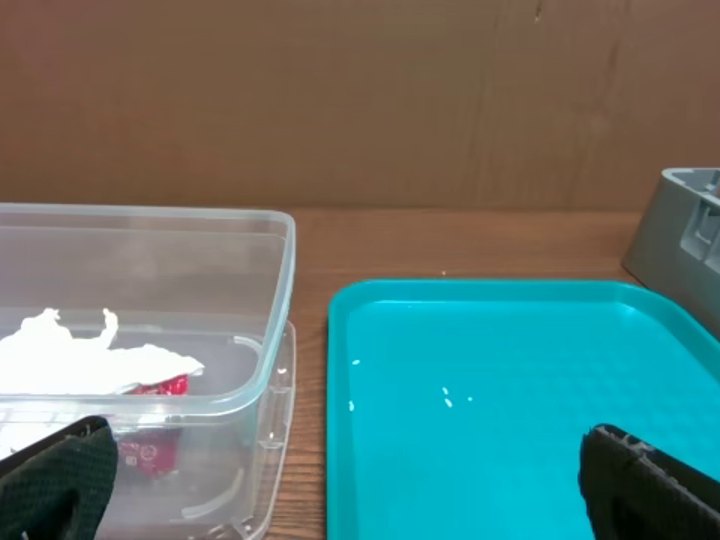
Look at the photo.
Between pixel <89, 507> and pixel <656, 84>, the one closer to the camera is pixel <89, 507>.
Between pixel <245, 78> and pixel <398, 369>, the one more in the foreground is pixel <398, 369>.
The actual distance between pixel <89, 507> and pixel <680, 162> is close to 72.8 cm.
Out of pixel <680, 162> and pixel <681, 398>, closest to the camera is pixel <681, 398>.
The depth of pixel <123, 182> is 59.2 cm.
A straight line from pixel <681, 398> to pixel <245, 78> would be 50.5 cm long.
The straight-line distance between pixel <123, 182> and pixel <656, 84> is 64.6 cm.
